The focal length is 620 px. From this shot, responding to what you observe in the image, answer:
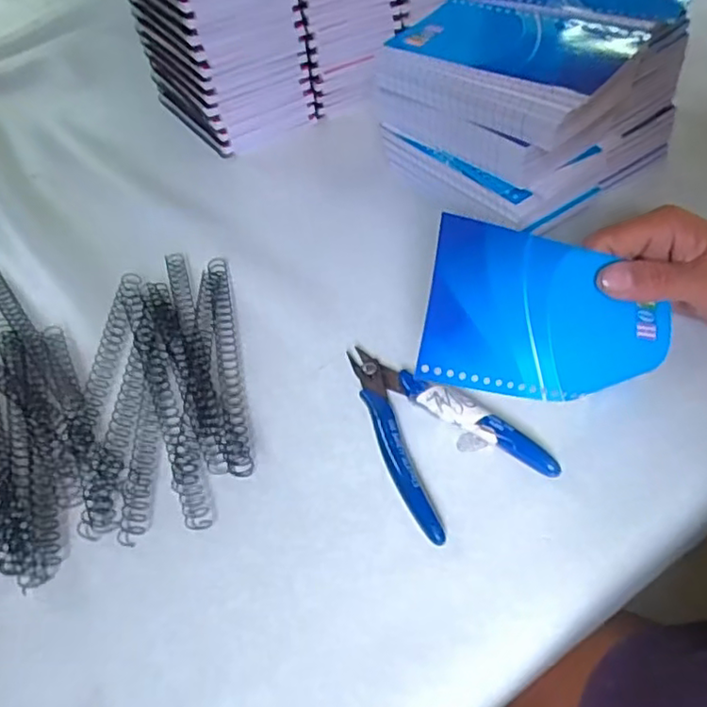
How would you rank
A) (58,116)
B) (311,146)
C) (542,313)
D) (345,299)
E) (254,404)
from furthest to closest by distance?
(58,116) > (311,146) > (345,299) > (254,404) > (542,313)

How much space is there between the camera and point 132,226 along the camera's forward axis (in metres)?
0.450

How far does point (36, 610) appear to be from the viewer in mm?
273

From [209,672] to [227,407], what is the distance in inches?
5.19

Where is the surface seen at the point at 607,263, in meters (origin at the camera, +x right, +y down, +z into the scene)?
(0.128, -0.045, 0.311)

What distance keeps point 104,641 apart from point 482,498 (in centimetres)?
17.8

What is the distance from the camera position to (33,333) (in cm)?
37.7

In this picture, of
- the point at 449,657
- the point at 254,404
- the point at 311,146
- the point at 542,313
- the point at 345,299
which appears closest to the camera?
the point at 449,657

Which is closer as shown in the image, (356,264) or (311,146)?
(356,264)

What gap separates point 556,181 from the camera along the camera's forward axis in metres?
0.373

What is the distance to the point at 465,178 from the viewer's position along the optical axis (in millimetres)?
387

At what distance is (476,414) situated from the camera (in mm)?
308

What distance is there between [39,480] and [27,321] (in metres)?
0.122

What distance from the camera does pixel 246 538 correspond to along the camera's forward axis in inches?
11.41

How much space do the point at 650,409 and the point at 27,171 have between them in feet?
1.632

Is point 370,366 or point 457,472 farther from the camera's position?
point 370,366

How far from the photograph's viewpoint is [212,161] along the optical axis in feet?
1.670

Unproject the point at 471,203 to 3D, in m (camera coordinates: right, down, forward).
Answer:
(0.077, -0.098, 0.402)

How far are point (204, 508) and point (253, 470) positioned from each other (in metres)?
0.030

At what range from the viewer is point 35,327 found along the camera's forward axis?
0.382 meters

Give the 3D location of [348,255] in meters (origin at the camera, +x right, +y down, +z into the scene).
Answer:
(-0.004, -0.068, 0.429)

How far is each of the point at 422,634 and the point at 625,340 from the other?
0.176m

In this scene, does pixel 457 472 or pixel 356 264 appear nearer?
pixel 457 472
